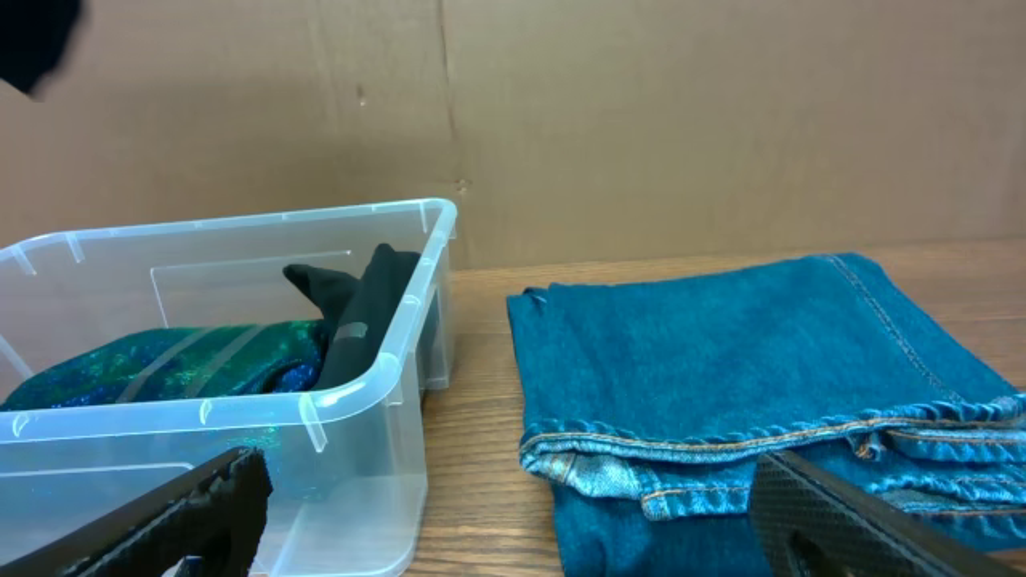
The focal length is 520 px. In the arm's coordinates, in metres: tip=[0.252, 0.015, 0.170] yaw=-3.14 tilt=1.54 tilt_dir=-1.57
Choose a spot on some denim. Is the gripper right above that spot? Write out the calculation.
Denim: pixel (693, 374)
Spot straight below the gripper: below the picture
Gap right in the picture ≈ 0.105 m
Gap up in the picture ≈ 0.207 m
Picture right, in the arm's axes = (cos(yaw), sin(yaw)) = (cos(-3.14), sin(-3.14)) = (-1.000, -0.002)
Picture up, in the arm's axes = (-sin(yaw), cos(yaw)) = (0.002, -1.000)
Move = gap right × picture right + gap up × picture up = 0.105 × (-1.000, -0.002) + 0.207 × (0.002, -1.000) = (-0.105, -0.207) m
Goal = tip + move = (0.252, 0.015) + (-0.105, -0.207) = (0.147, -0.192) m
Length of the move = √((-0.105)² + (-0.207)²) = 0.232 m
Lined up (within 0.02 m)? 0.232 ≥ 0.02, so no
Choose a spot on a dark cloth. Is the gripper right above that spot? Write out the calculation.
Dark cloth: pixel (358, 303)
Spot straight below the gripper: below the picture
Gap right in the picture ≈ -0.116 m
Gap up in the picture ≈ 0.249 m
Picture right, in the arm's axes = (cos(yaw), sin(yaw)) = (cos(-3.14), sin(-3.14)) = (-1.000, -0.002)
Picture up, in the arm's axes = (-sin(yaw), cos(yaw)) = (0.002, -1.000)
Move = gap right × picture right + gap up × picture up = -0.116 × (-1.000, -0.002) + 0.249 × (0.002, -1.000) = (0.116, -0.249) m
Goal = tip + move = (0.252, 0.015) + (0.116, -0.249) = (0.368, -0.234) m
Length of the move = √(0.116² + (-0.249)²) = 0.275 m
Lined up (within 0.02 m)? 0.275 ≥ 0.02, so no
